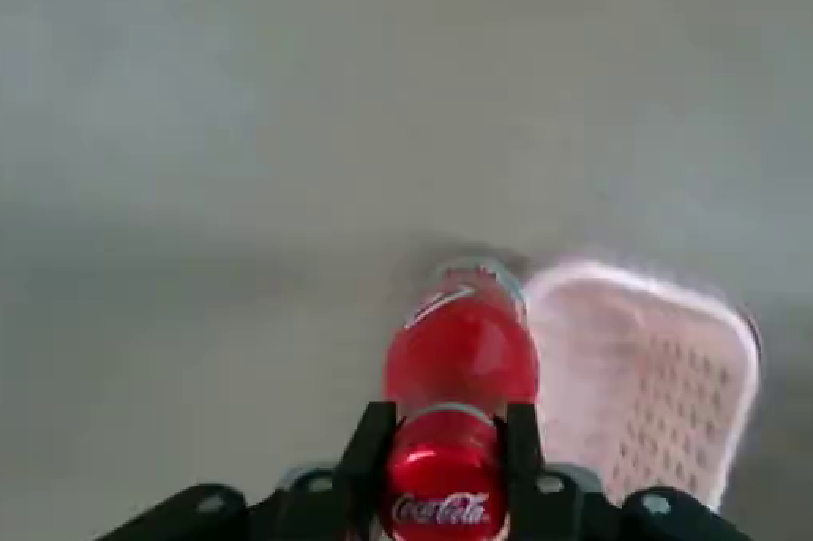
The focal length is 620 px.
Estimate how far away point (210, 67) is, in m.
0.541
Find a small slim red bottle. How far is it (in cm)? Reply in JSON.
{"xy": [460, 361], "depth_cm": 16.6}
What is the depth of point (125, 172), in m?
0.538
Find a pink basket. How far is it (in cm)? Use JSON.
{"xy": [649, 365], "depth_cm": 60.0}
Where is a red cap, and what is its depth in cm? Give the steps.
Pixel: (445, 503)
Edge pixels: (387, 482), (502, 482)
Span in the image = 502 - 387 = 115 px
True span ~ 2.3 cm
Depth = focal length * true span / span in the image = 620 * 2.3 / 115 = 12.4 cm
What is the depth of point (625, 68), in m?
0.585
